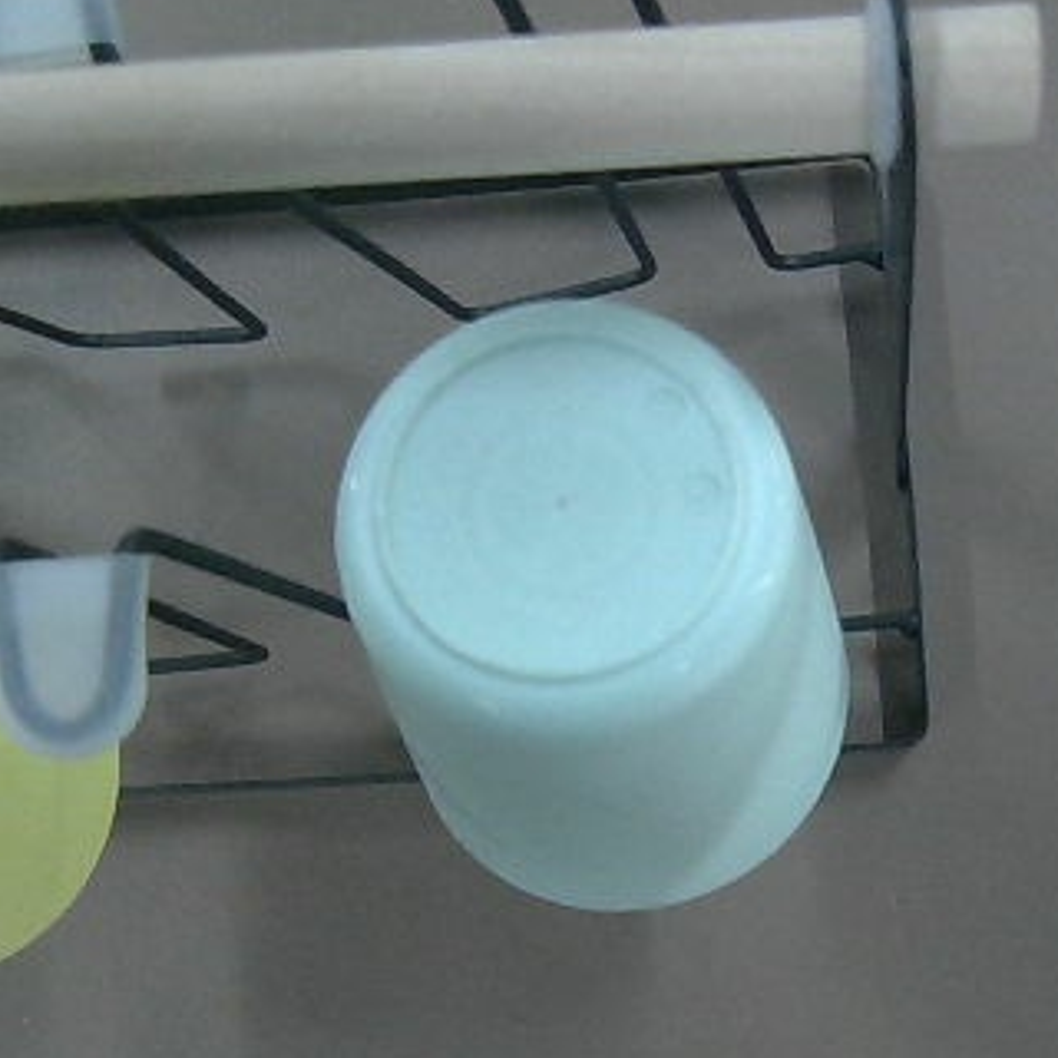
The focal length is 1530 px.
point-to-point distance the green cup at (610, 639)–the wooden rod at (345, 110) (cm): 6.6
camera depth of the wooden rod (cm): 17.2
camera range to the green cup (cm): 18.5
